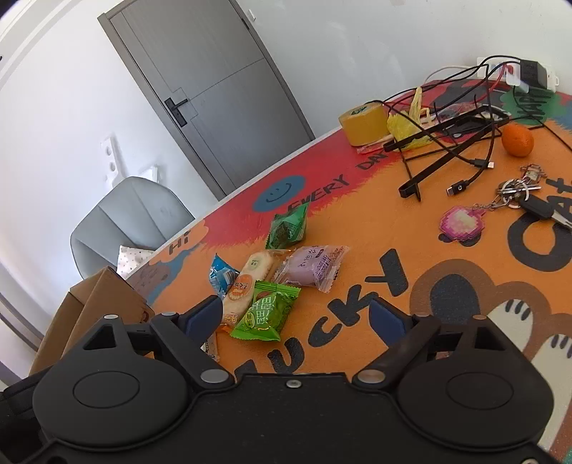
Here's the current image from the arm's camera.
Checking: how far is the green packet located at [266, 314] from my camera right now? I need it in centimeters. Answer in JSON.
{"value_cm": 20.3}
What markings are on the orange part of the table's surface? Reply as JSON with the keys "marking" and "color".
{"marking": "rounded blobs and rings", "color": "black"}
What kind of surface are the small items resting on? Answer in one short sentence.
They are resting on a colorful patterned tabletop or cloth, mostly orange and red with black markings.
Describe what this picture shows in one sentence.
A tilted view from above a black gripper shows a colorful orange and red table with several small packets, a roll of yellow tape, a tangle of black cables and some keys, with a grey chair, a cardboard box and a grey door around it.
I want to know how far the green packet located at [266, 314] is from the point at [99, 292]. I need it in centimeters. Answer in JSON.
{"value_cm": 21.0}
